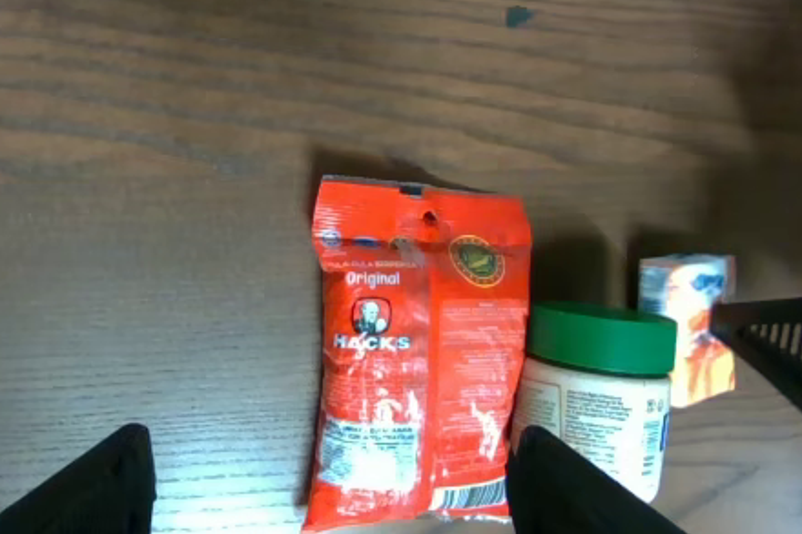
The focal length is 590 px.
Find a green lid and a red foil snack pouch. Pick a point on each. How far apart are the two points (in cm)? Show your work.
Green lid: pixel (600, 339), depth ≈ 25.3 cm
Red foil snack pouch: pixel (421, 248), depth ≈ 26.5 cm
Offset in the image plane ≈ 8.5 cm
Depth offset = 26.5 - 25.3 = 1.2 cm
Total distance = sqrt(offset in the image plane^2 + depth offset^2) = sqrt(8.5^2 + 1.2^2) = 8.6 cm
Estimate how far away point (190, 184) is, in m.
0.27
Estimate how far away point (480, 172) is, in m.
0.30
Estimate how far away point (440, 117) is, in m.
0.29
